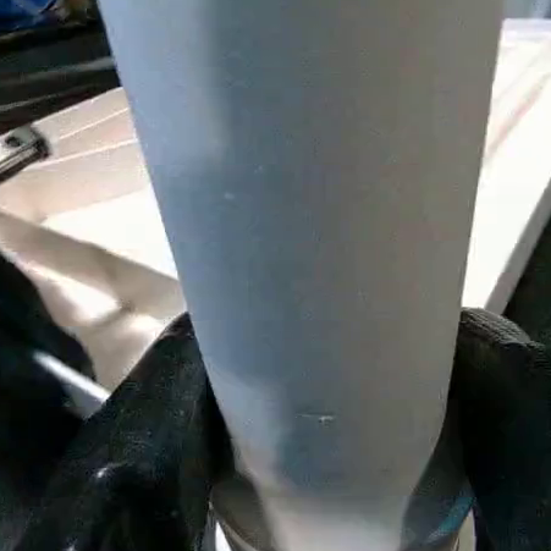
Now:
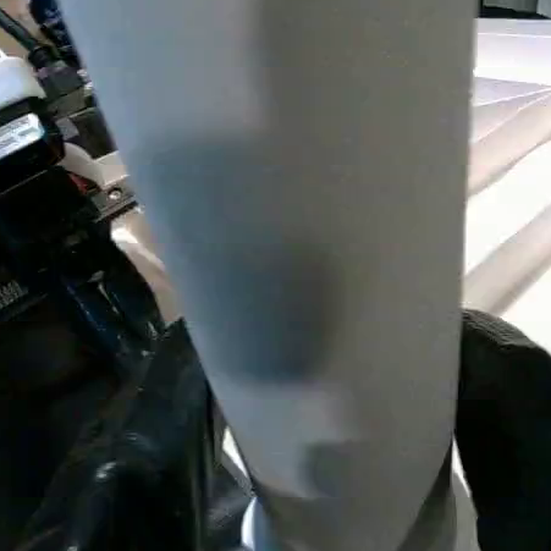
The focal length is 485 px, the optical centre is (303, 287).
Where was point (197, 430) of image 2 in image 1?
on the gripper
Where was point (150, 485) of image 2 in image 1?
on the gripper
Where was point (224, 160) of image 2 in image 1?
moved
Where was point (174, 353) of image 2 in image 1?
on the gripper
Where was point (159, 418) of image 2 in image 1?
on the gripper
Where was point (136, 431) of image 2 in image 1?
on the gripper
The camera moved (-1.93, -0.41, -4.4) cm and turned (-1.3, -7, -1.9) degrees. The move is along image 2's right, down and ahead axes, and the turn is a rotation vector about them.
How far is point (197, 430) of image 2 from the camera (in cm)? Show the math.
In image 1: it moves with the camera, so can't triangulate
Estimated depth ≈ 6.8 cm
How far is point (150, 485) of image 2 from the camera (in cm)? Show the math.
In image 1: it moves with the camera, so can't triangulate
Estimated depth ≈ 6.0 cm
